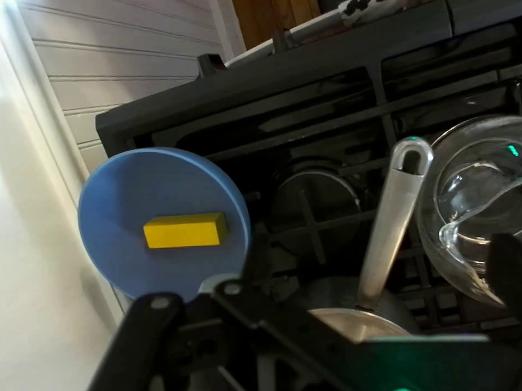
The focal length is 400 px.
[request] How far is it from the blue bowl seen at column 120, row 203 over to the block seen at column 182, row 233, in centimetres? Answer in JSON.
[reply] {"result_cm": 7.4}
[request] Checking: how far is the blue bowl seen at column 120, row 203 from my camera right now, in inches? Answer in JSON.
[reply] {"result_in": 16.9}
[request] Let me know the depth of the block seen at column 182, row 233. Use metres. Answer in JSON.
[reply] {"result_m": 0.424}
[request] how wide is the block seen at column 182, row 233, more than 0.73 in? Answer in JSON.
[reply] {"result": true}
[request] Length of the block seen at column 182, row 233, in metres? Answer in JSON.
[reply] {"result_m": 0.088}
